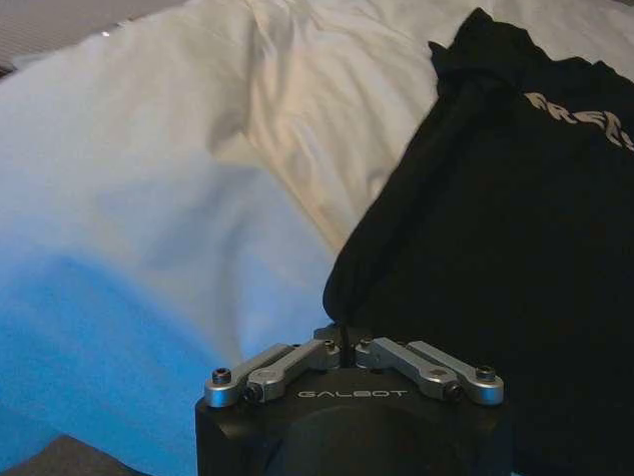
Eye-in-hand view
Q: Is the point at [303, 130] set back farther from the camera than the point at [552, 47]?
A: no
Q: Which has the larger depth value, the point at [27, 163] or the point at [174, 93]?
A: point at [174, 93]
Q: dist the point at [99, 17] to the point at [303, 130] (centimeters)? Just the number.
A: 60.9
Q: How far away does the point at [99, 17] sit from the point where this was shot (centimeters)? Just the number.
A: 72.6
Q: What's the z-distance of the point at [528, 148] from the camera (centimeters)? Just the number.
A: 41.6
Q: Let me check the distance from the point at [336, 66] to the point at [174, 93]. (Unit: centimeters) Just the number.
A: 21.9
